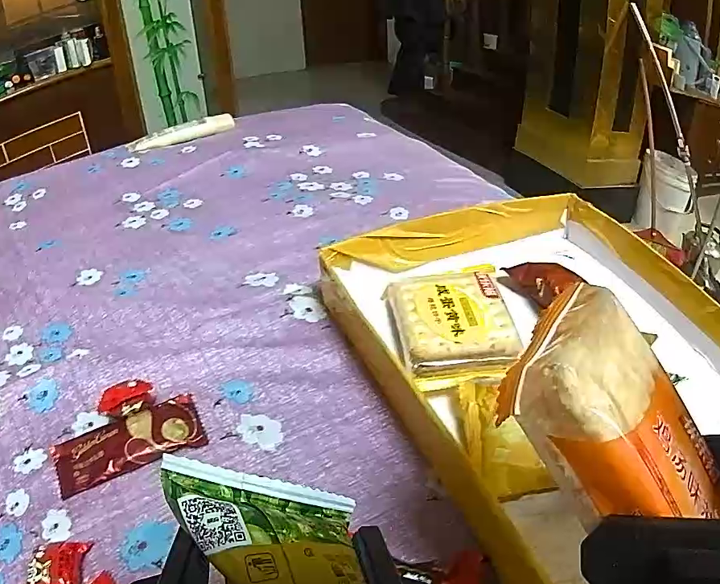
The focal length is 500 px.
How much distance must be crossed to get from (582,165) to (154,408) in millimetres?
2127

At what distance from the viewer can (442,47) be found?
3.013 meters

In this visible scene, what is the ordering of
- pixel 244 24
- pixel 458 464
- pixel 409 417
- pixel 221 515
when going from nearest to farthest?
1. pixel 221 515
2. pixel 458 464
3. pixel 409 417
4. pixel 244 24

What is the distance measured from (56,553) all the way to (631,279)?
412 mm

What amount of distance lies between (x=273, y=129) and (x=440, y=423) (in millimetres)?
531

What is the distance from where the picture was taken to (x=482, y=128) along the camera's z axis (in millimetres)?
2668

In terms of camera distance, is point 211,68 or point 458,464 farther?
point 211,68

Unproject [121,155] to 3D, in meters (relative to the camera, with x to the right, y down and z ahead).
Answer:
(-0.294, -0.191, 0.572)

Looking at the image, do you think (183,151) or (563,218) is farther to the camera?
(183,151)

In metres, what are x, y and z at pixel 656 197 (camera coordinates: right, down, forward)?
(1.384, -0.518, 1.995)

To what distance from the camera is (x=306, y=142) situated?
587 millimetres

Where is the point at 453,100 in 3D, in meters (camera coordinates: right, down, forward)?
(0.619, -1.239, 2.975)

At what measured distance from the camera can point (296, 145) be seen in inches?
22.72

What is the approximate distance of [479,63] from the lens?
123.17 inches

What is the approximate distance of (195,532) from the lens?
81mm

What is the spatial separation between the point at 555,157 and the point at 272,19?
3304 millimetres

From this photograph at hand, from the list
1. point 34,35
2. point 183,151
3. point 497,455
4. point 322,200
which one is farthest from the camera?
point 34,35

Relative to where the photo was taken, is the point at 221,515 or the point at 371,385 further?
the point at 371,385

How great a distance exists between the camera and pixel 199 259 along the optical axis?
0.381 meters

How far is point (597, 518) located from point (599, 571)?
1.1 centimetres

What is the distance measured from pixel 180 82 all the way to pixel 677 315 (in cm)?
133.8

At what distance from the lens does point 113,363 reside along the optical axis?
0.892ft

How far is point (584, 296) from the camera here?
0.125 m
